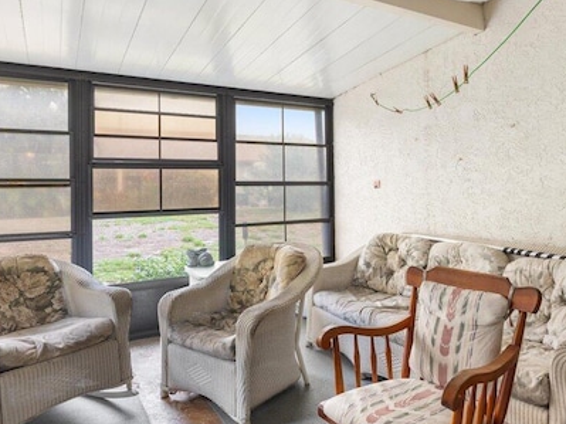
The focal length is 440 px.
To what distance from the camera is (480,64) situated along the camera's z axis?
2865 millimetres

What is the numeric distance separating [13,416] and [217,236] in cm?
221

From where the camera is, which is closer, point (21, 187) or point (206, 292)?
point (206, 292)

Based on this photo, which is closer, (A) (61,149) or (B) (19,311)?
(B) (19,311)

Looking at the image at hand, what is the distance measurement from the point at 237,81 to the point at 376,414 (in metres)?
3.19

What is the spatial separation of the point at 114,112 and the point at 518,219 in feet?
10.8

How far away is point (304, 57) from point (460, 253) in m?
1.84

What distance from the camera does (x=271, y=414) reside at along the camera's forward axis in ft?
8.19

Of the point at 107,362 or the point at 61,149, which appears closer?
the point at 107,362

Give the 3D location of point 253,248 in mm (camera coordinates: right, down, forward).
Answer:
(-198, 249, 3067)

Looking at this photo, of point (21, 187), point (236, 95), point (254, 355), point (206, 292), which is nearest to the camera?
point (254, 355)

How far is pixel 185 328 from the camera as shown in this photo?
2.69 m

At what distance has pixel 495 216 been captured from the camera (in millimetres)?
2872

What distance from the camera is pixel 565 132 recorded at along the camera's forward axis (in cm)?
239

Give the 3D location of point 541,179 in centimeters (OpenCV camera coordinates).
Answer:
(158, -20, 256)

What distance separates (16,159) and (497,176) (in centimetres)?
356

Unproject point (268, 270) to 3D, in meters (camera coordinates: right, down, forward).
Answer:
(-0.09, 0.38, 2.96)

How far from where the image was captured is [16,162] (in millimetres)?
3505

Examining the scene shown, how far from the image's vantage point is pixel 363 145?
416 cm

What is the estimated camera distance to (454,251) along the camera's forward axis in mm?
2855

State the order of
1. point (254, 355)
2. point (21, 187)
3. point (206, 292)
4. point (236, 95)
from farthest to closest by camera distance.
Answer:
1. point (236, 95)
2. point (21, 187)
3. point (206, 292)
4. point (254, 355)

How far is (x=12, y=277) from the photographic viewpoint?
2.87 meters

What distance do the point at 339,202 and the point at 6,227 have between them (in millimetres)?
2927
